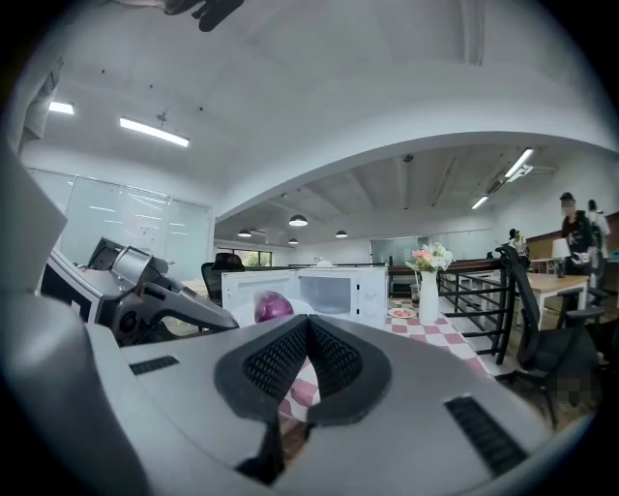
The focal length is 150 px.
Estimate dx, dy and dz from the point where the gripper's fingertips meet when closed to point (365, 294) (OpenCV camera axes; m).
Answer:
(0.211, 0.133, 0.414)

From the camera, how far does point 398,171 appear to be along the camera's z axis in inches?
118.79

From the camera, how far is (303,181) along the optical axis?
6.203ft

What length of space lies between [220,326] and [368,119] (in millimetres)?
2045

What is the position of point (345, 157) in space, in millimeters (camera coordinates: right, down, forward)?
(373, -953, 1416)

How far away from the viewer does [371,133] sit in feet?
4.154

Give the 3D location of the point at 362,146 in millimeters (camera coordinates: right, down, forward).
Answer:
(535, -1040, 1319)

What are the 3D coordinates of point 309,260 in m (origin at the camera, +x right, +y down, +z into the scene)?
(-0.084, 0.559, 5.741)

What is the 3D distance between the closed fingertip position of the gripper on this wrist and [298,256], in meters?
5.690

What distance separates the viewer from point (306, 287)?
2.682ft

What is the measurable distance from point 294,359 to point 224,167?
13.791 ft

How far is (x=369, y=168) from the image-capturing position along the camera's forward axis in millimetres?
3101

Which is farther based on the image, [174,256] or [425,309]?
[174,256]

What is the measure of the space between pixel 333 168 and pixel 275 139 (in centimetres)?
139.9

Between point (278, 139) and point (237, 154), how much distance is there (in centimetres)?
126.8

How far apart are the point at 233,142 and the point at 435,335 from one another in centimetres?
376.2

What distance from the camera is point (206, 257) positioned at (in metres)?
3.021

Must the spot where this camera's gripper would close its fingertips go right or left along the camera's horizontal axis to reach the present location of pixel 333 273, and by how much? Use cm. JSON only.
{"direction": "right", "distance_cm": 10.4}

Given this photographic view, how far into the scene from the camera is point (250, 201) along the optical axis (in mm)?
2490

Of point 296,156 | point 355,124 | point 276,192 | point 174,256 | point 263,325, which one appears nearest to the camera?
point 263,325

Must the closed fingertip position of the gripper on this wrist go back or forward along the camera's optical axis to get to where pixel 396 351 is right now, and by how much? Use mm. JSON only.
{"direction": "back", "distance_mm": 50}

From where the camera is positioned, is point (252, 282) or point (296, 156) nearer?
point (252, 282)

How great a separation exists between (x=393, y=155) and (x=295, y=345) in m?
1.791

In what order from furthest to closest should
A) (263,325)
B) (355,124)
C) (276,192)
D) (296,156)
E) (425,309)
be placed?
(276,192), (296,156), (355,124), (425,309), (263,325)

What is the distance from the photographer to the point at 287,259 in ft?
18.870

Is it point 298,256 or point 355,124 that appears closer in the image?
point 355,124

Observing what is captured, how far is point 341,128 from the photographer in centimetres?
146.8
